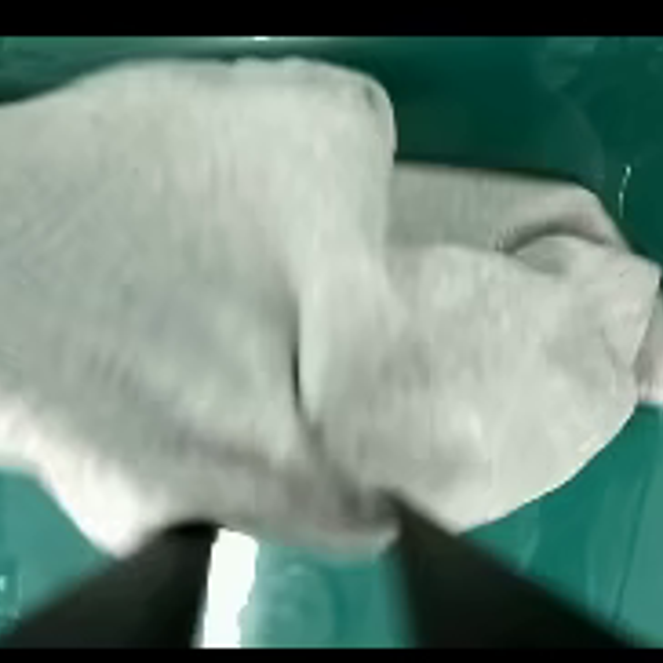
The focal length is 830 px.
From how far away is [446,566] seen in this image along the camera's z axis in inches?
5.18

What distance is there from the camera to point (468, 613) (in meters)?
0.11

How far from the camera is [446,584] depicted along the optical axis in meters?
0.12

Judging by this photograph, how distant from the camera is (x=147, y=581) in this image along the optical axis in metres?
0.12

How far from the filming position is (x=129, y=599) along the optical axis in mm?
115

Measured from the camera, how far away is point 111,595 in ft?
0.37

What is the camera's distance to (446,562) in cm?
13.3
